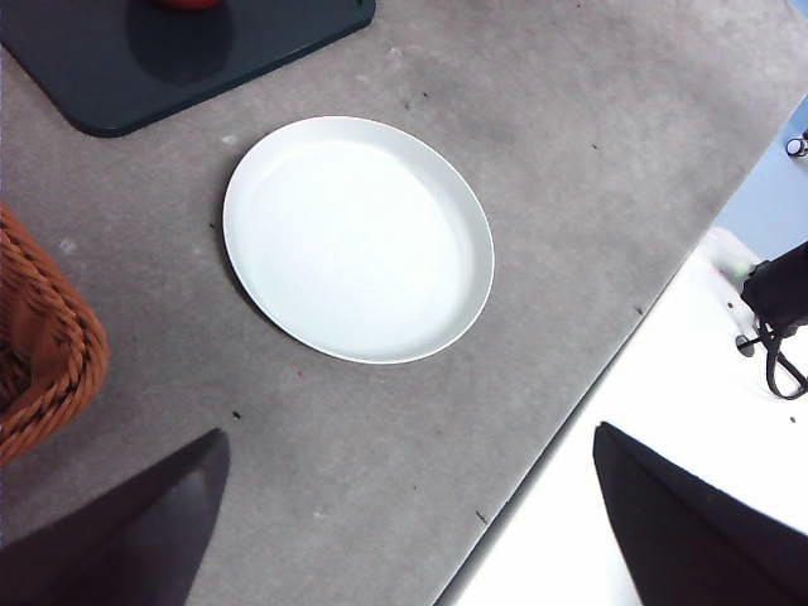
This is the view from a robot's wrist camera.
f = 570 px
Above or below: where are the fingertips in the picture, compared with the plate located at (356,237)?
Below.

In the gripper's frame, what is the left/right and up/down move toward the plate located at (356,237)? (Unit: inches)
Left by 1.6 in, then down by 1.0 in.

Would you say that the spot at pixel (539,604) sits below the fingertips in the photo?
Yes.

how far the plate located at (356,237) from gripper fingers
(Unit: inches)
11.2 in.

